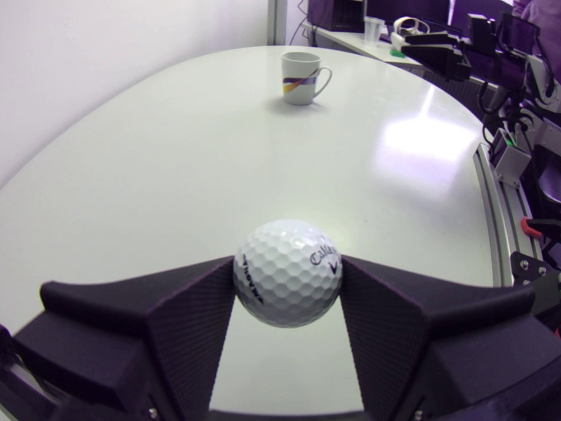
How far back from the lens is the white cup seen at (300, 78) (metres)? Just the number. 0.470
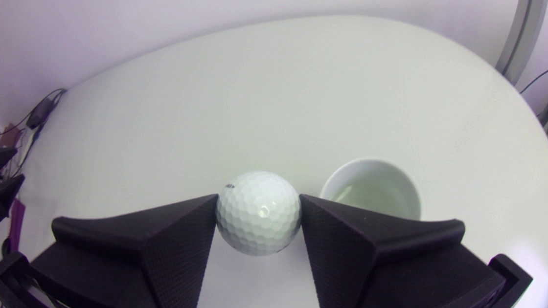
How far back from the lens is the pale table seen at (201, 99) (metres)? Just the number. 0.380
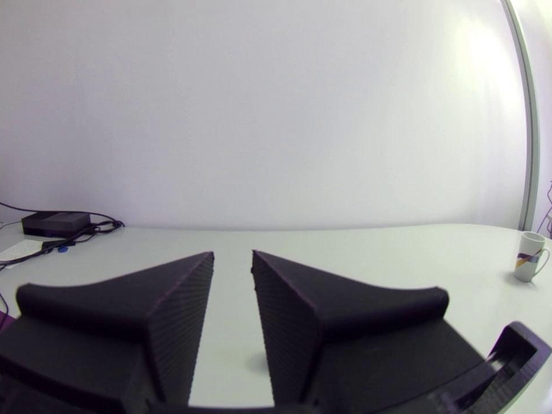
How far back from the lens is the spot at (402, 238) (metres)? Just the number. 0.732
